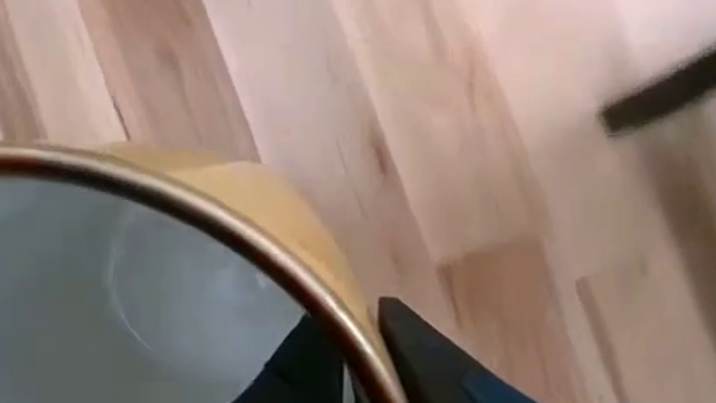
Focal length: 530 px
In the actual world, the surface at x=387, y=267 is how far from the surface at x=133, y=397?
9.4 cm.
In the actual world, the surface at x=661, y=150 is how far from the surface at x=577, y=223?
3.8 cm.
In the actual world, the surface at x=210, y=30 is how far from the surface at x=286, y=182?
6.3 cm.
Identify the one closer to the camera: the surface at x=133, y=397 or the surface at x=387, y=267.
The surface at x=133, y=397.
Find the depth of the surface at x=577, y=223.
19.2 cm.
